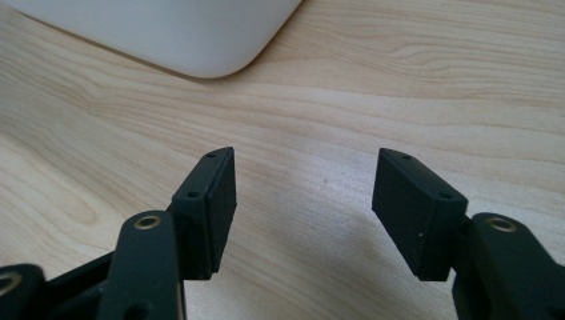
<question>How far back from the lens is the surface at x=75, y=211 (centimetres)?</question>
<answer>14.0 centimetres</answer>
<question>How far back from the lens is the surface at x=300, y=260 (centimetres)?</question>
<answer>11.7 centimetres</answer>
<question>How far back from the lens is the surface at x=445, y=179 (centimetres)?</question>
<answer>12.5 centimetres</answer>
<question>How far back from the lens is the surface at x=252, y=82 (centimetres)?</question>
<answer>16.4 centimetres</answer>
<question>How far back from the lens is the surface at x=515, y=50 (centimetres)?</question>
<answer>15.3 centimetres</answer>
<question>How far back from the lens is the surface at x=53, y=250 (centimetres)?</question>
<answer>13.2 centimetres</answer>
